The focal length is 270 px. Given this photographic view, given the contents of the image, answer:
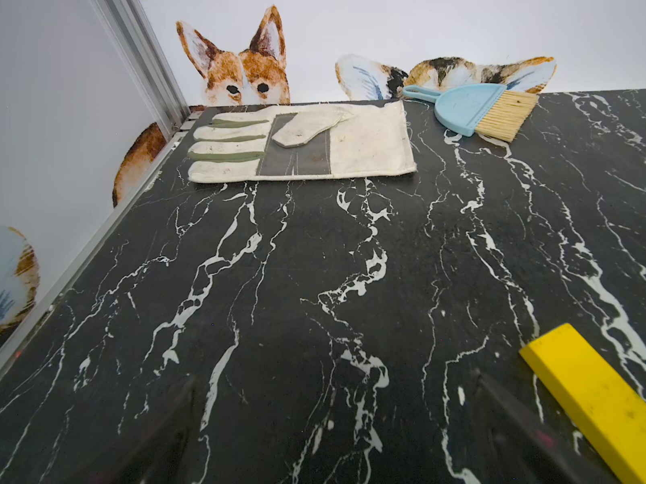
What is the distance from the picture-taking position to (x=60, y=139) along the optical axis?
297mm

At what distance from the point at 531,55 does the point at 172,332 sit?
0.492m

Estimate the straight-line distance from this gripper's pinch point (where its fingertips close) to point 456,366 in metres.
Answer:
0.095

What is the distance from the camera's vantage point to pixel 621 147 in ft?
0.814

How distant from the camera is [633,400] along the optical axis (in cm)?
12.2

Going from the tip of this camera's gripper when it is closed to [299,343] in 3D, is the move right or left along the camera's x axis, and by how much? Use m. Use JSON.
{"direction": "left", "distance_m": 0.021}

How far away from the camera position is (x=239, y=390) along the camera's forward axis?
6.47 inches

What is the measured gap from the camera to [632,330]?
0.498ft

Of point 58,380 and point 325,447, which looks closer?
point 325,447

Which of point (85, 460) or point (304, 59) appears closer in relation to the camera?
point (85, 460)

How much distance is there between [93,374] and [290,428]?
0.435 ft

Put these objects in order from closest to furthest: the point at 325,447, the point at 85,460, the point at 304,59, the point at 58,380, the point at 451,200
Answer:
the point at 325,447
the point at 85,460
the point at 58,380
the point at 451,200
the point at 304,59

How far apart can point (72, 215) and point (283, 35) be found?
32.2cm

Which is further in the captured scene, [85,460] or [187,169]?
[187,169]

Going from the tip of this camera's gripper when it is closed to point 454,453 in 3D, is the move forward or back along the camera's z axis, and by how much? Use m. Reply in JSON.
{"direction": "forward", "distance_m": 0.036}

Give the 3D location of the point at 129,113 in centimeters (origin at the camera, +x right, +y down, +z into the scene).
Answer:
(-25.9, -16.3, 38.0)

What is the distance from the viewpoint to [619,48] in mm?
311

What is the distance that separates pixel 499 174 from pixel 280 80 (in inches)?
12.66

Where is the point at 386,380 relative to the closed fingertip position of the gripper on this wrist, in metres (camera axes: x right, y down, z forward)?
(0.031, 0.026, 0.060)

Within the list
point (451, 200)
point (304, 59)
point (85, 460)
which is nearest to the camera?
point (85, 460)

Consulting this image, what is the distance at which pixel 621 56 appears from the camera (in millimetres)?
316

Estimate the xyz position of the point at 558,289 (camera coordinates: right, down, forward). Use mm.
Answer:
(159, 30, 173)

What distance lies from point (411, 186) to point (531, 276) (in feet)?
0.389

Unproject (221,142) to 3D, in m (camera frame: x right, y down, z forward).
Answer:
(-0.115, -0.107, 0.316)

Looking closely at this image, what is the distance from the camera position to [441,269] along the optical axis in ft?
0.635

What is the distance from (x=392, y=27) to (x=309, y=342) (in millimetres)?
370

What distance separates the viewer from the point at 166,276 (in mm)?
223
